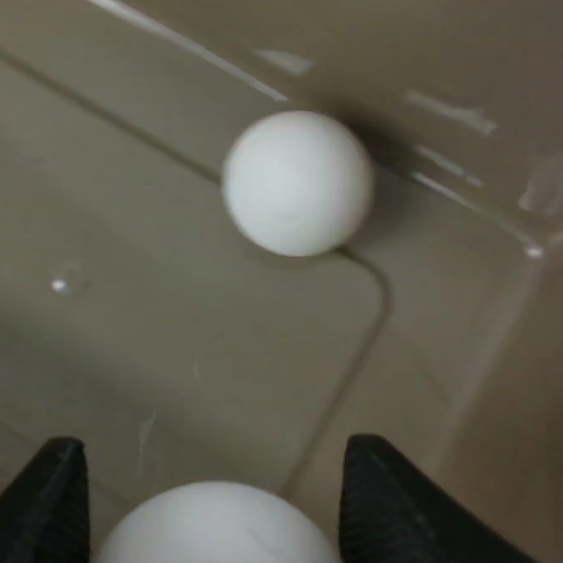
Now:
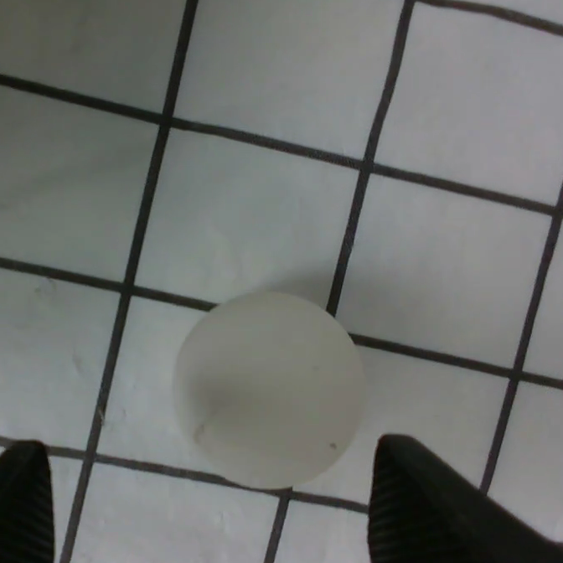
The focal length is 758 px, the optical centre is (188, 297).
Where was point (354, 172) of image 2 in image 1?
out of view
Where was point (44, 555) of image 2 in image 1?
on the gripper
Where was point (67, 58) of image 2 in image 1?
out of view
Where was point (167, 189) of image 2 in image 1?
out of view
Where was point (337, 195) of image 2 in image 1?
out of view
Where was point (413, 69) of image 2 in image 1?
out of view
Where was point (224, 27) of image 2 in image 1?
out of view
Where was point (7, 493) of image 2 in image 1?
on the gripper
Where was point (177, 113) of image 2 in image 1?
out of view
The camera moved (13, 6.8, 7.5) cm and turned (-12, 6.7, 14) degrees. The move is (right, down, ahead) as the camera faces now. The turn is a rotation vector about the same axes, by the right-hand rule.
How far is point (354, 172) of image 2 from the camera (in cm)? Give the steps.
In image 1: out of view, so can't triangulate
Depth ≈ 17.6 cm
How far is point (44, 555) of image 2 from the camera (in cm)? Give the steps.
In image 1: it moves with the camera, so can't triangulate
Depth ≈ 11.0 cm
